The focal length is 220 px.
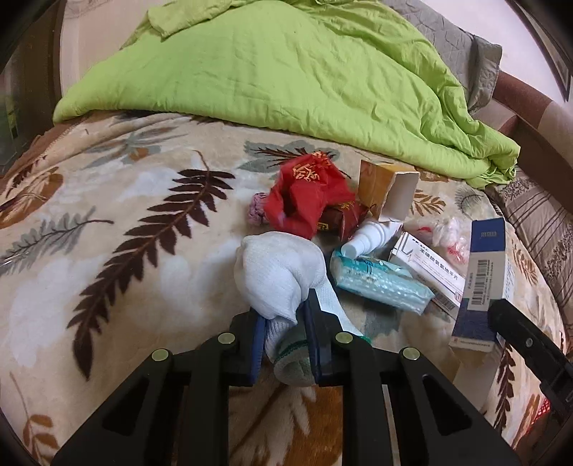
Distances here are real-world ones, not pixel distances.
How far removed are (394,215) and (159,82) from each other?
0.43 m

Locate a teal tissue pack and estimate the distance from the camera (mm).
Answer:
[376,285], 134 mm

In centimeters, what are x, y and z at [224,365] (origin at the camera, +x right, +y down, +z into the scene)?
(-2.2, 4.5, 6.7)

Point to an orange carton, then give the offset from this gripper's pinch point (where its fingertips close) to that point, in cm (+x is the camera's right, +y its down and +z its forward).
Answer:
(380, 186), offset (8.3, -8.0, 4.7)

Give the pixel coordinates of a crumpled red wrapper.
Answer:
(308,194)

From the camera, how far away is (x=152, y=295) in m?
0.12

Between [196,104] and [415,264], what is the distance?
1.300ft

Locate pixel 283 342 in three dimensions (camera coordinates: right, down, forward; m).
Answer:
(-0.001, 0.049, 0.096)

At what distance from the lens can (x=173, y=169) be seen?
20.3 centimetres

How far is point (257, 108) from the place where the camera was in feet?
1.05

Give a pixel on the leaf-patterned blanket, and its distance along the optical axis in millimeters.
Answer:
[107,222], 146 millimeters

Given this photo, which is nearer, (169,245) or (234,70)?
(169,245)

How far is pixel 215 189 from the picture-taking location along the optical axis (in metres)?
0.21

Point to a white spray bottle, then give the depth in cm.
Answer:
(369, 238), 17.0 cm

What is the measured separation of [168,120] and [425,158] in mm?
502

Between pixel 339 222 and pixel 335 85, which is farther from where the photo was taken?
pixel 335 85

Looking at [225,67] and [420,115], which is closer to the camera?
[225,67]

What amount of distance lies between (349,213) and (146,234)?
16.8cm

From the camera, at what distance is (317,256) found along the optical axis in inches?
4.39

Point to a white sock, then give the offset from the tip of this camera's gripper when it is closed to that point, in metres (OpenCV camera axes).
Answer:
[278,276], offset (-0.003, -0.019, -0.039)

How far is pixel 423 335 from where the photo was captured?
146mm

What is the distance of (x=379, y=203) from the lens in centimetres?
17.5

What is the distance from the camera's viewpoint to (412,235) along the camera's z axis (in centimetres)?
22.1
